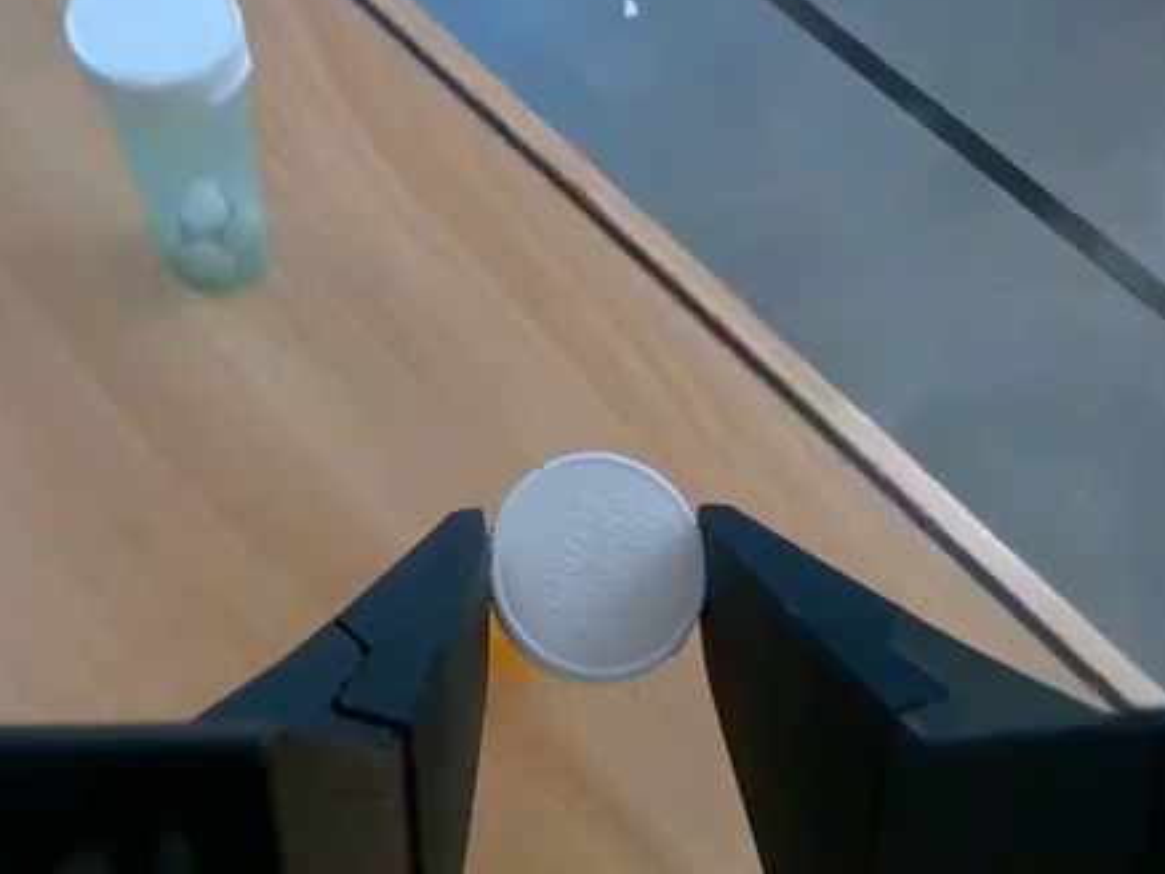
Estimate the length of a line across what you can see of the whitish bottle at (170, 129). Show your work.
Physical size ≈ 2.4 cm
Opposite edges: (121, 151), (245, 96)
Size in the image = √((245 - 121)² + (151 - 96)²) = 136 px
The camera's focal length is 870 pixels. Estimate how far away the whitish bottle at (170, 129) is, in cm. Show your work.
Distance = focal length · physical size / size in the image = 870 · 2.4 / 136 = 15.4 cm
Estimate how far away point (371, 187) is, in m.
0.202
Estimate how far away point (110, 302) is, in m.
0.179
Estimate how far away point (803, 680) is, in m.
0.071
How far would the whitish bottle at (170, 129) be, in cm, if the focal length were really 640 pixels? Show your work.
Distance = focal length · physical size / size in the image = 640 · 2.4 / 136 = 11.3 cm
